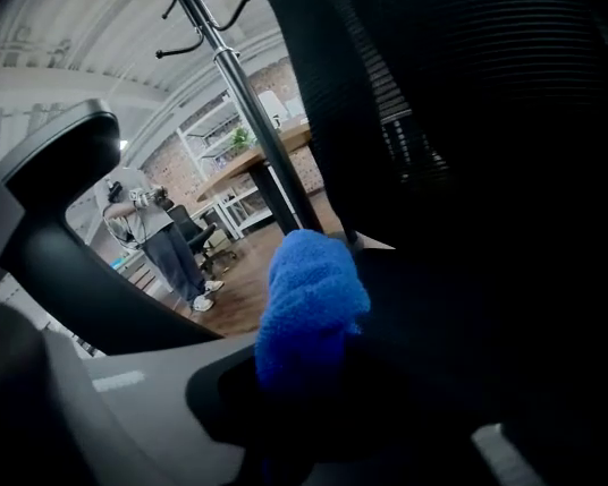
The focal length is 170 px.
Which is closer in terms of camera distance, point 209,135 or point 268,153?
point 268,153

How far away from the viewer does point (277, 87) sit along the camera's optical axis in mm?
2061

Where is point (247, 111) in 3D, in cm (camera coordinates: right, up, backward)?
(-12.3, 29.0, -31.5)

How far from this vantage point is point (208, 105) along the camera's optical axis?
2195 millimetres

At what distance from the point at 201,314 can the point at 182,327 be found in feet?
5.015

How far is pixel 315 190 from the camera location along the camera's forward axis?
2.655 meters

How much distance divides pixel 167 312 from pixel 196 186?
11.587ft

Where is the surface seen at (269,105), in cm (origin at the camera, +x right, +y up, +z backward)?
(-19.4, 77.7, -81.4)

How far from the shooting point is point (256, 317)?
39.00 inches

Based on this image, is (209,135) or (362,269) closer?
(362,269)

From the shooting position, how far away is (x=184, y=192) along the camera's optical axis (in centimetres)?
290.4

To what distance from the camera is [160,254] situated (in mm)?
1051

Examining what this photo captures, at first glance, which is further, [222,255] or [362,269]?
[222,255]

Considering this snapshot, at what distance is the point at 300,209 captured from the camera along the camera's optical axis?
0.426m

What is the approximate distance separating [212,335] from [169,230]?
4.569ft

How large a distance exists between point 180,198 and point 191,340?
3839mm

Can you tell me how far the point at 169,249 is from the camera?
110.3 centimetres
